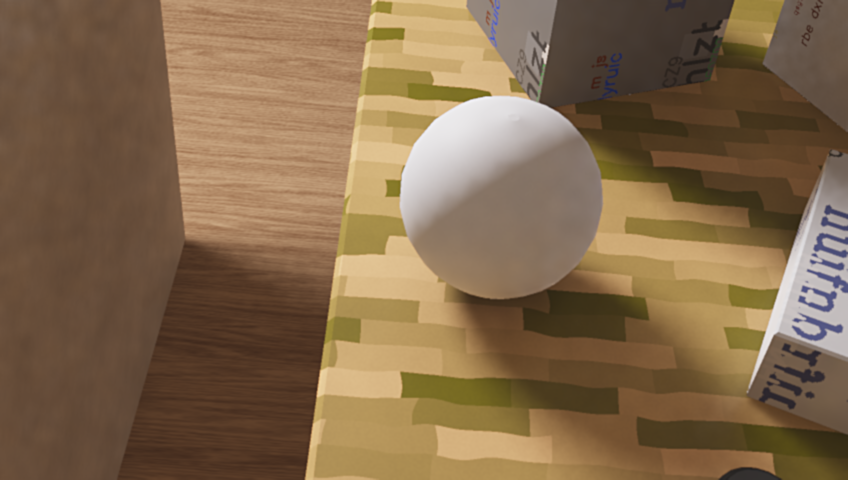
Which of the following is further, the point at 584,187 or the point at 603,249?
the point at 603,249

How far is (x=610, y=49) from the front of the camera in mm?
381

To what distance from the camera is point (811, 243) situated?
30.9cm

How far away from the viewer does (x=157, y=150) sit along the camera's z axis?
1092 millimetres

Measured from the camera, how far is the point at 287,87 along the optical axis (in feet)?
4.89

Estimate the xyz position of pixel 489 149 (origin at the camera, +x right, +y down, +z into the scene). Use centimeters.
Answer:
(1.7, -2.3, 28.6)

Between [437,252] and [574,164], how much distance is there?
0.04 m

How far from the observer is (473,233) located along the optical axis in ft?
0.94

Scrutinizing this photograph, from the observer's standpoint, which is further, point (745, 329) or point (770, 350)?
point (745, 329)

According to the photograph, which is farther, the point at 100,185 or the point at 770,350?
the point at 100,185

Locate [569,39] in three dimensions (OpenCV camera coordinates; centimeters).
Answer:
(4.9, -6.7, 37.1)

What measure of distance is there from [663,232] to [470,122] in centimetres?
8.9

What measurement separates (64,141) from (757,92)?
21.38 inches

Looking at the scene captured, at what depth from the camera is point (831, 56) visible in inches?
15.31

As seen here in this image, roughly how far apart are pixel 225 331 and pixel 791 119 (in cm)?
86.1

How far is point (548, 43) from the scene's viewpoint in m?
0.37

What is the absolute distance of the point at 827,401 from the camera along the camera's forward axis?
0.954ft
